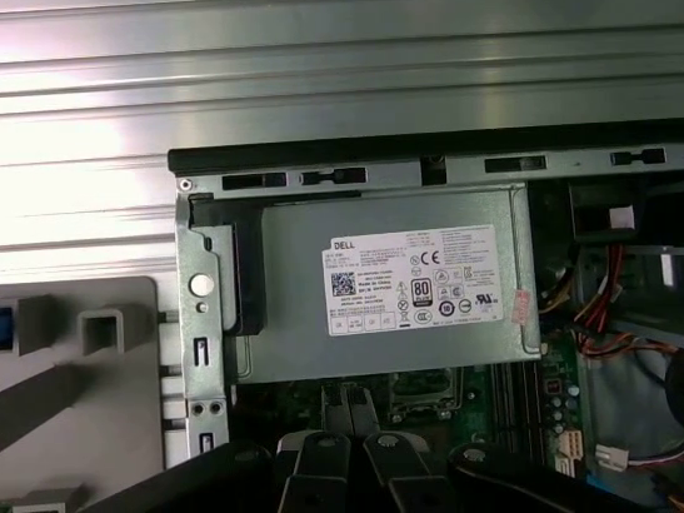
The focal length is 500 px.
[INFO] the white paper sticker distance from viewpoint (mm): 217
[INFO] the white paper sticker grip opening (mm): 43
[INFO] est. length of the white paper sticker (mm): 76
